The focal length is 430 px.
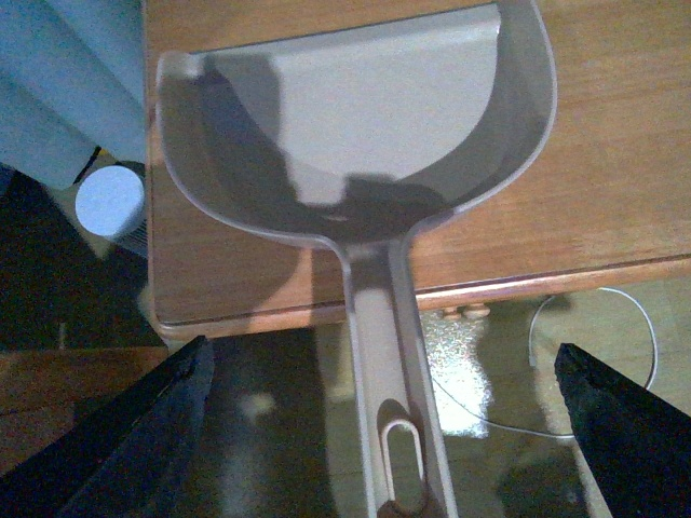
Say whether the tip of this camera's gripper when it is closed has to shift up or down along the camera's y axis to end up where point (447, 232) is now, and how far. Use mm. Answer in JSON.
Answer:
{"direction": "up", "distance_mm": 41}

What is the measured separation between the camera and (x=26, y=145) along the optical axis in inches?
25.81

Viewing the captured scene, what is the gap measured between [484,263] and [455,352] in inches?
20.87

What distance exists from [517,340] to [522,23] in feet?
1.91

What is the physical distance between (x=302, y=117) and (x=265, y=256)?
0.09m

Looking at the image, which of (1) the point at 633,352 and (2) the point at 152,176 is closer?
(2) the point at 152,176

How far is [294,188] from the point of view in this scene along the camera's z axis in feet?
0.89

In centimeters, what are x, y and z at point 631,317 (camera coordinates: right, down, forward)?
(49.0, 9.0, 73.1)

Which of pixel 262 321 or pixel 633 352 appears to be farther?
pixel 633 352

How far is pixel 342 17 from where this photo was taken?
11.42 inches

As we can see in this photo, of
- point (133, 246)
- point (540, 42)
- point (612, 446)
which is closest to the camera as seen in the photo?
point (612, 446)

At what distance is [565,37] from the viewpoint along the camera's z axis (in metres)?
0.28

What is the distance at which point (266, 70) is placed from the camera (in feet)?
0.94

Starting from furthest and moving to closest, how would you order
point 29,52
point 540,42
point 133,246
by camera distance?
point 133,246, point 29,52, point 540,42

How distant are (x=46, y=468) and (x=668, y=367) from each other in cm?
87.6

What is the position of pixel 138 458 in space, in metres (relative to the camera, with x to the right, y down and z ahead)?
(-0.033, 0.031, 0.068)

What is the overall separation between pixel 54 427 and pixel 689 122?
65.0 cm

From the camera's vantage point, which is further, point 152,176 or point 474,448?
point 474,448

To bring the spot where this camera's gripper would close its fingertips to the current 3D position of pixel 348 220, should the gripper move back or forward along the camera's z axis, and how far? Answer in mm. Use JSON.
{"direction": "forward", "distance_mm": 159}

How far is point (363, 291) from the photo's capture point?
0.614 feet

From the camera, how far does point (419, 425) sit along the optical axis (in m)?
0.17

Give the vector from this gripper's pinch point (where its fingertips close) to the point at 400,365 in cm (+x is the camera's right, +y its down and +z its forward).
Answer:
(1.3, 1.9, 7.4)

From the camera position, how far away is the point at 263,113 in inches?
11.12

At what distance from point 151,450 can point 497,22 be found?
31.1 cm

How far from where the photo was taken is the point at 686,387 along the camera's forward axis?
69.6cm

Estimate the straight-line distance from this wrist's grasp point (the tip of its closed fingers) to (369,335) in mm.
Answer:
79

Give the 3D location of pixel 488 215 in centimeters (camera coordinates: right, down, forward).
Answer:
(8.6, -3.0, 25.9)
